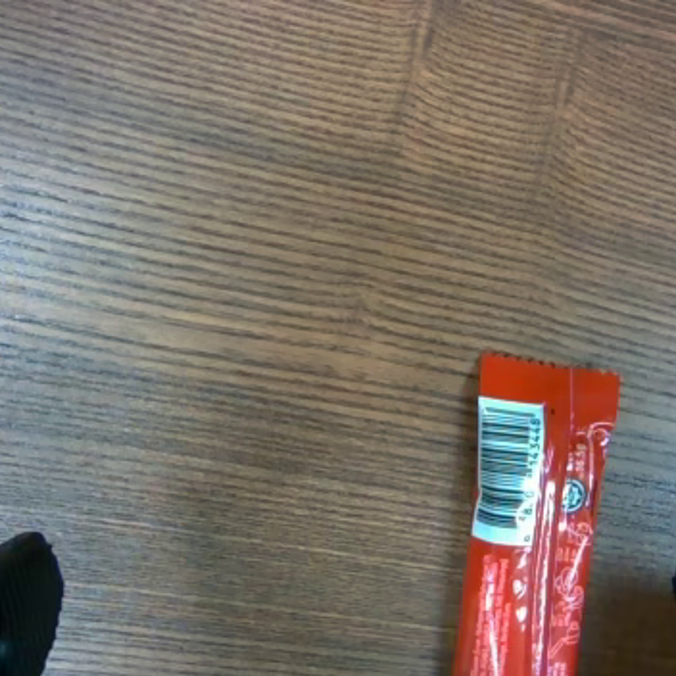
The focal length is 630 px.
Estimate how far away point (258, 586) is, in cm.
14.3
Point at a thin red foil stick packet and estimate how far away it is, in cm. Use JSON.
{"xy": [548, 404], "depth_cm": 14.6}
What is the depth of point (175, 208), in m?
0.136
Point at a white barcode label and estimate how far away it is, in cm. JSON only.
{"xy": [509, 421], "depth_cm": 14.4}
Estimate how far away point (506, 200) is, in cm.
14.8
